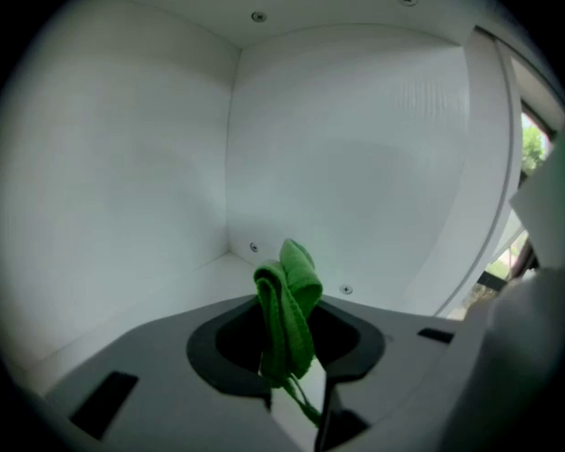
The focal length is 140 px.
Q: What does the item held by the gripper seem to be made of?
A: It seems to be made of soft fabric.
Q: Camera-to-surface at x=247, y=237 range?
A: 18.5 cm
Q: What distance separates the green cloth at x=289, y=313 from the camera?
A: 6.9 cm
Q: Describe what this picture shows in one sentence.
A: A gripper with black fingertips holds a bunched-up green cloth inside a white, box-like space with screws in its panels, with a bit of greenery visible at the right edge.
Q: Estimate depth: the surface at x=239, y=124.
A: 13.3 cm
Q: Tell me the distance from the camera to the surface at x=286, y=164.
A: 12.4 cm
